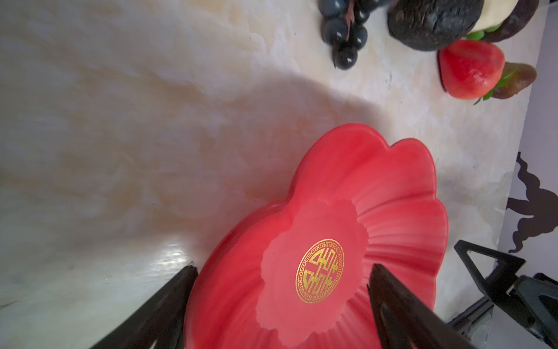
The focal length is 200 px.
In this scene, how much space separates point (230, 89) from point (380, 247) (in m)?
0.183

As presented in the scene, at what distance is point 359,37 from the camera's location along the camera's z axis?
0.154 m

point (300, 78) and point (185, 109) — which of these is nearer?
point (185, 109)

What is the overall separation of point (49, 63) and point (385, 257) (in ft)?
0.842

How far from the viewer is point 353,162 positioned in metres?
0.138

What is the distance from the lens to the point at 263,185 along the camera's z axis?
0.489ft

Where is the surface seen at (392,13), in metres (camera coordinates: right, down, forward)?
(0.106, -0.138, 0.186)

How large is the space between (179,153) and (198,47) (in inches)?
2.34

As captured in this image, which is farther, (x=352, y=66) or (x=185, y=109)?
(x=352, y=66)

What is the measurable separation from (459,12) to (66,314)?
13.08 inches

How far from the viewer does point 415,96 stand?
23.3 centimetres

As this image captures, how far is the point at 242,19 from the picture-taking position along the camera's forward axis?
0.407ft

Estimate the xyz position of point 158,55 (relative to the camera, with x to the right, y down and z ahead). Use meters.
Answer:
(-0.067, -0.057, 0.106)

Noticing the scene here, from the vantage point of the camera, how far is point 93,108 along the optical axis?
96 mm

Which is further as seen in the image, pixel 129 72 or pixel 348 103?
pixel 348 103

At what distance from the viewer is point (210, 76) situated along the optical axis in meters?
0.120

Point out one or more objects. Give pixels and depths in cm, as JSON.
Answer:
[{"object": "strawberry", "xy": [470, 69], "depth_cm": 22.7}]

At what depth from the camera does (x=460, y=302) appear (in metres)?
0.421
